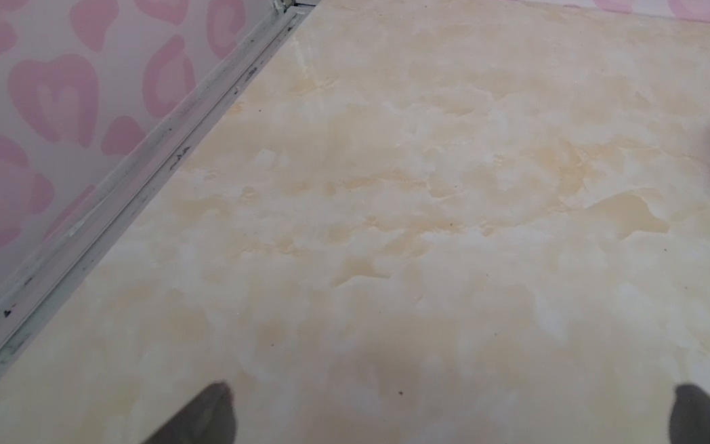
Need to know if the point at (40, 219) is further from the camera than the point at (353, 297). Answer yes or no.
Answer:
yes
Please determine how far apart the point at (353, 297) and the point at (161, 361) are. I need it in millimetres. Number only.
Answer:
83
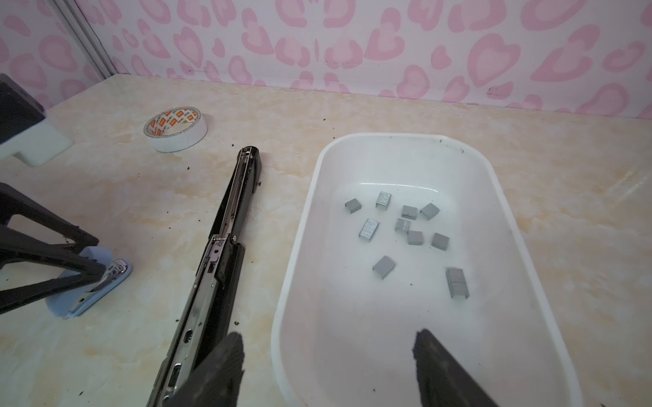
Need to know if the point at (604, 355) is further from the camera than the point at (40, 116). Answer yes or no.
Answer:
yes
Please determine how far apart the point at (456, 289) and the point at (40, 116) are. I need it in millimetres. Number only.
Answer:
322
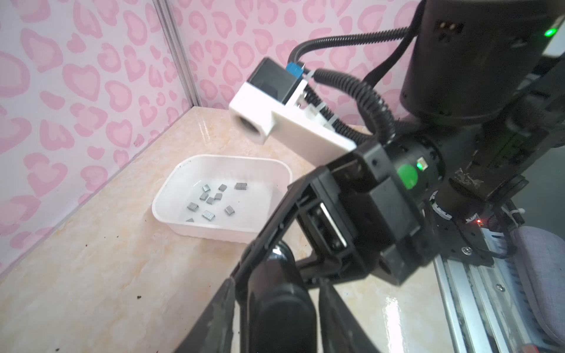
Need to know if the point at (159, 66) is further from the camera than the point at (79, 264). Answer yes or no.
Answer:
yes
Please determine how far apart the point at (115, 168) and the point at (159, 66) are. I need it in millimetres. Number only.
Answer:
318
